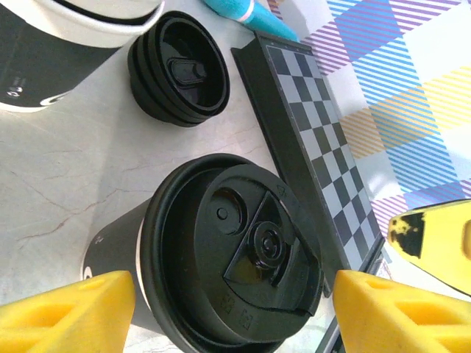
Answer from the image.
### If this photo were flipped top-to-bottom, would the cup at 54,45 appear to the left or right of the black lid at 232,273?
Left

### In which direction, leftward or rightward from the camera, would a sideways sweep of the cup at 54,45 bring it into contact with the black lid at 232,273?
Rightward

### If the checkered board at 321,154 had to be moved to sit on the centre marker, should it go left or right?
Left

